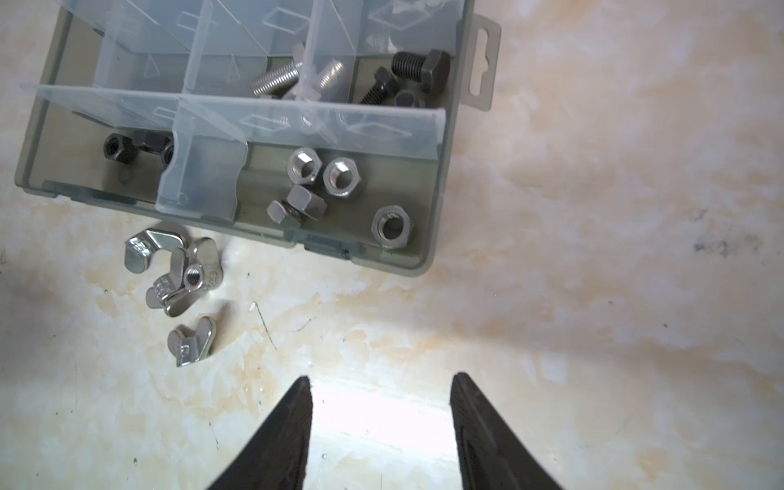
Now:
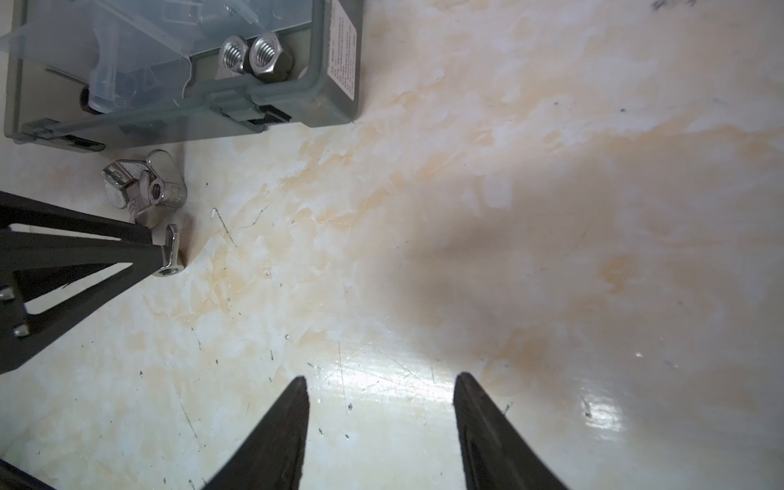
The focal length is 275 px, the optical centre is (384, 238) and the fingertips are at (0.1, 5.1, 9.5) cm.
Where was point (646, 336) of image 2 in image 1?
out of view
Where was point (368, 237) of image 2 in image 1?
[424, 375]
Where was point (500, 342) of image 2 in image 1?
out of view
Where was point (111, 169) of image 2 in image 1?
[140, 240]
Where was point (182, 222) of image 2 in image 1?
[215, 309]
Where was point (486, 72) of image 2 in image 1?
[553, 255]
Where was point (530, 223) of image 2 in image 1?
[580, 401]
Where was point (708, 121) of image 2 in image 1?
[730, 355]
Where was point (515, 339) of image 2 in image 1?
out of view
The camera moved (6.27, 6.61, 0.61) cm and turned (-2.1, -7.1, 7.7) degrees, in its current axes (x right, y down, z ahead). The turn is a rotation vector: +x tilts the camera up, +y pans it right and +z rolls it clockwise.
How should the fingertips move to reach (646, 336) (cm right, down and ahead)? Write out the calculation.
In image 1: out of view, so can't triangulate
Estimated depth ≈ 11.0 cm
Right of the camera ≈ 10.5 cm
Down from the camera ≈ 3.7 cm
From the fingertips = (right, down, depth) − fingertips = (10.5, 3.7, 11.0) − (0.1, 5.1, 9.5) = (10.4, -1.4, 1.5) cm
Is that point where the fingertips would close? no
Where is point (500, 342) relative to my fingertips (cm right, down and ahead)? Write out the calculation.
In image 1: out of view, so can't triangulate
Estimated depth ≈ 13.0 cm
Right of the camera ≈ 5.5 cm
Down from the camera ≈ 4.6 cm
From the fingertips = (right, down, depth) − fingertips = (5.5, 4.6, 13.0) − (0.1, 5.1, 9.5) = (5.4, -0.5, 3.5) cm
Is that point where the fingertips would close? no
